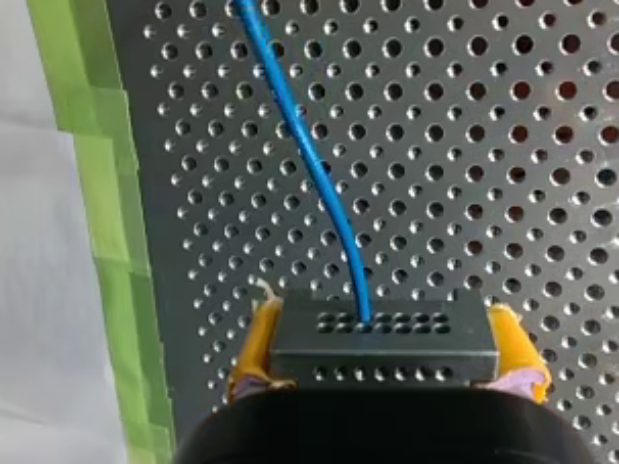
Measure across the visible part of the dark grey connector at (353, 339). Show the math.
Real size ≈ 4.3 cm
Opposite edges: (274, 339), (493, 339)
Size in pixels = 493 − 274 = 219 px
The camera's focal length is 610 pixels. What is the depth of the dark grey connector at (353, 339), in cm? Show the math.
Distance from the camera = focal length × real size ÷ size in pixels = 610 × 4.3 ÷ 219 = 12.0 cm
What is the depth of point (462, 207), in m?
0.314
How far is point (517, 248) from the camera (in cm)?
31.9
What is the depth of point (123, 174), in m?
0.363
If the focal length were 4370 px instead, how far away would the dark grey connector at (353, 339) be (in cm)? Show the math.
Distance from the camera = focal length × real size ÷ size in pixels = 4370 × 4.3 ÷ 219 = 85.8 cm
